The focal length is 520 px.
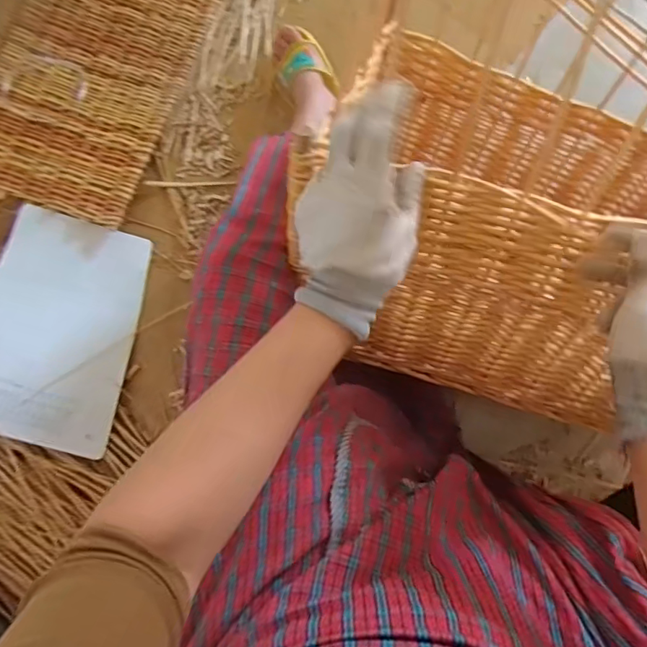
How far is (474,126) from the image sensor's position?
2.314 ft

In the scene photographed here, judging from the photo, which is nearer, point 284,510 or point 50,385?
point 284,510

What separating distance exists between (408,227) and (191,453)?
21.8 cm

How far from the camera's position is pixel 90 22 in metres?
0.905

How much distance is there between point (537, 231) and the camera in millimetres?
439

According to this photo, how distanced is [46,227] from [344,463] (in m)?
0.667

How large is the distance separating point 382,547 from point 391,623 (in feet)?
0.274

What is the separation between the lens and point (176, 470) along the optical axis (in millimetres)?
360

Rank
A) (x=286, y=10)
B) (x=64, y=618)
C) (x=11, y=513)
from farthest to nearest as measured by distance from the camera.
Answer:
(x=286, y=10) > (x=11, y=513) > (x=64, y=618)

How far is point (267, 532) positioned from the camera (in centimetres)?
47.4

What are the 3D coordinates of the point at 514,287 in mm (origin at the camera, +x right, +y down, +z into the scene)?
(196, -39, 509)

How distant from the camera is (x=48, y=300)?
87.2 centimetres

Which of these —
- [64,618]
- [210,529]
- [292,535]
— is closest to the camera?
[64,618]

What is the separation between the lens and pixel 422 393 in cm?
81.9

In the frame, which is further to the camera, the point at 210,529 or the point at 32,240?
the point at 32,240

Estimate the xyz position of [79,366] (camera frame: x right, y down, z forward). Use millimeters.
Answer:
(-385, 63, 878)

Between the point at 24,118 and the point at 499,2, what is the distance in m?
0.877

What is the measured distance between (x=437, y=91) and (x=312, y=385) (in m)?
0.491

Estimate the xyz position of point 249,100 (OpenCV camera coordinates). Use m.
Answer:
(-0.128, -0.400, 0.901)

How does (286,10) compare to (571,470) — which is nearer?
(571,470)

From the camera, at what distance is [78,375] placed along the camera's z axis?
87.4 cm

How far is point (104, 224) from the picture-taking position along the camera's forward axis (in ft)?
2.870

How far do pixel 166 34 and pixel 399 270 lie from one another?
0.790 meters
